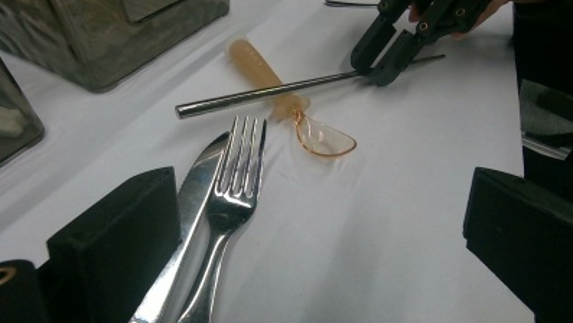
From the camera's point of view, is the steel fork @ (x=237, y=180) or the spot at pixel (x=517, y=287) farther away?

the steel fork @ (x=237, y=180)

